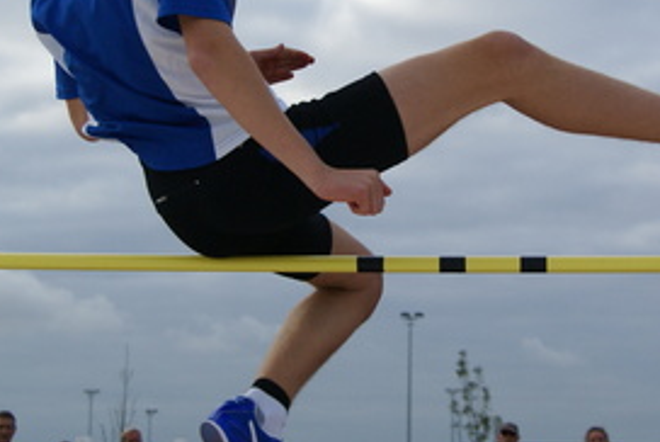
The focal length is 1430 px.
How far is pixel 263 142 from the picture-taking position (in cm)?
246

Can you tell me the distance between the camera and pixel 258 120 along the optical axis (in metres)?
2.43

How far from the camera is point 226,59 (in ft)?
7.89

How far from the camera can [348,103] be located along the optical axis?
8.70 ft

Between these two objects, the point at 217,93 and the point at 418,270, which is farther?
the point at 418,270

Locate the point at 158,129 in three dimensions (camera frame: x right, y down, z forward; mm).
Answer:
(-310, -166, 2608)

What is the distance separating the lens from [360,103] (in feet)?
8.69

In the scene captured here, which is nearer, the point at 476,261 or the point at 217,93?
the point at 217,93

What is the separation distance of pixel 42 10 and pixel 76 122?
373 millimetres

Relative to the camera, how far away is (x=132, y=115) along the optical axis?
2.62m

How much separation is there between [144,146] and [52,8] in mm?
302

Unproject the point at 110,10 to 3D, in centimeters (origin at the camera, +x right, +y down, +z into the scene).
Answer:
(-38, -37, 250)

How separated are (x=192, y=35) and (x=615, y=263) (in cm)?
98

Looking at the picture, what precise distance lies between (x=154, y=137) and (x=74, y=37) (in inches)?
9.0

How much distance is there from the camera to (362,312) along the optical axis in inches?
117

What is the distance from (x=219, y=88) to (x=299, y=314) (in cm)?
68

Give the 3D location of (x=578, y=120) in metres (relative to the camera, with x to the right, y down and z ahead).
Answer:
(0.48, -0.19, 2.73)

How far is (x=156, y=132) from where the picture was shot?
261cm

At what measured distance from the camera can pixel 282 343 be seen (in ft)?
9.51

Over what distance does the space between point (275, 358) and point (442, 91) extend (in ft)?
2.09
